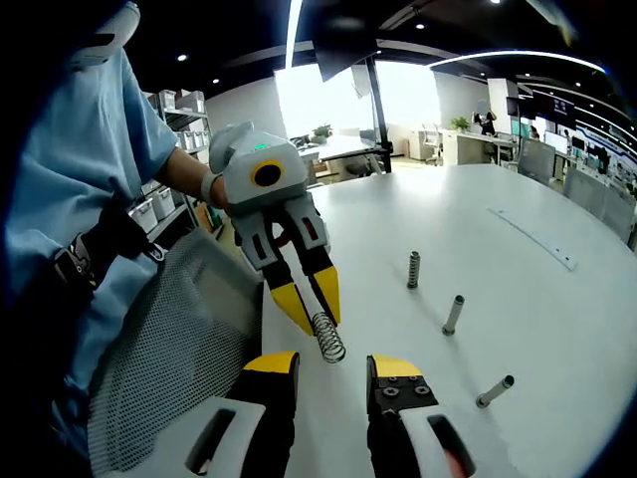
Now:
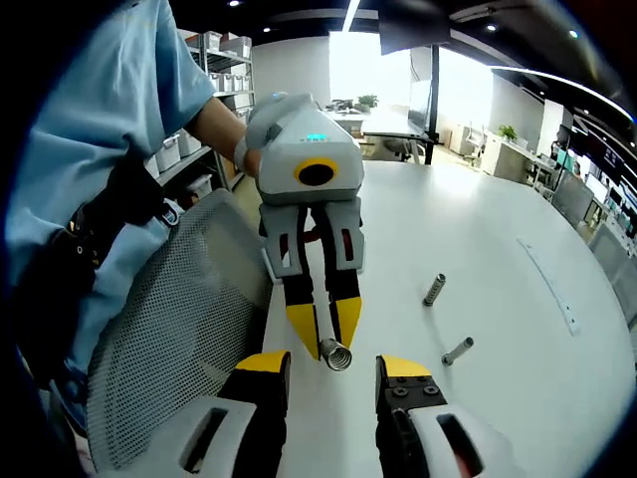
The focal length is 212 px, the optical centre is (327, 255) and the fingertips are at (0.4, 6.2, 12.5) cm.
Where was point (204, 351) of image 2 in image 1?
[204, 376]
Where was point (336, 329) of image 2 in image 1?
[323, 302]
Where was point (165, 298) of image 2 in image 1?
[160, 326]
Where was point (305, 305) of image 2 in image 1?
[287, 285]
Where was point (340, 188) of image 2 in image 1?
[291, 185]
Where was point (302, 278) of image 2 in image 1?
[278, 264]
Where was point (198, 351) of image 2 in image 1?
[198, 376]
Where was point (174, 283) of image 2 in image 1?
[168, 313]
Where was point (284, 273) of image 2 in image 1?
[262, 264]
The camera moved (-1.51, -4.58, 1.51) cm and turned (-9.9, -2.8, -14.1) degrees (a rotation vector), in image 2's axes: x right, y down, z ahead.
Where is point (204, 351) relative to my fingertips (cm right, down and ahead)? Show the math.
Same point in image 1: (204, 376)
Lens distortion: significant, but it mostly cancels in the depth
Without the rotation = (204, 376) rotated by (9.9, 2.8, 14.1) degrees = (206, 301)
Disparity in y = 301 - 351 = -50 px
Pixels from centre = 301 - 255 = 46 px
Depth = (focal length * move down - pixels from centre * move ahead) / disparity = (212 * (-4.58) - 46 * 1.51) / (-50) = (-970.96 - 69.46) / (-50) = -1040.42 / (-50) = 20.8 cm
Right of the camera: about -15.0 cm
Down from the camera: about 11.7 cm
Offset = (right, down, depth) - fingertips = (-15.0, 11.7, 20.8) - (0.4, 6.2, 12.5) = (-15.4, 5.5, 8.3) cm
Between the fingers? no
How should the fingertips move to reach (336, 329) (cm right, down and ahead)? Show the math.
Same point in image 1: (323, 302)
Lens distortion: small
Without the rotation = (323, 302) rotated by (9.9, 2.8, 14.1) degrees = (327, 264)
Disparity in y = 264 - 329 = -65 px
Pixels from centre = 264 - 255 = 9 px
Depth = (focal length * move down - pixels from centre * move ahead) / disparity = (212 * (-4.58) - 9 * 1.51) / (-65) = (-970.96 - 13.59) / (-65) = -984.55 / (-65) = 15.1 cm
Right of the camera: about 0.7 cm
Down from the camera: about 5.5 cm
Offset = (right, down, depth) - fingertips = (0.7, 5.5, 15.1) - (0.4, 6.2, 12.5) = (0.3, -0.7, 2.6) cm
Between the fingers? no
